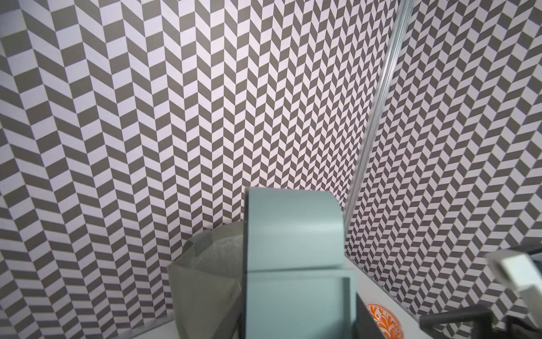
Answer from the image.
Query: Would you say the spot at (471, 21) sits under 330 millimeters away from the camera?
Result: No.
Query: Would you say the spot at (300, 67) sits under 210 millimeters away from the camera?
Result: No.
Query: Would you say the spot at (214, 106) sits under 300 millimeters away from the camera?
Result: No.
Query: Would you say the spot at (160, 252) sits under 400 millimeters away from the camera?
Result: No.
Query: Would you say the spot at (239, 80) sits under 600 millimeters away from the camera?
Result: Yes.
Query: Would you say the spot at (428, 265) sits under 1500 millimeters away from the camera?
Result: Yes.
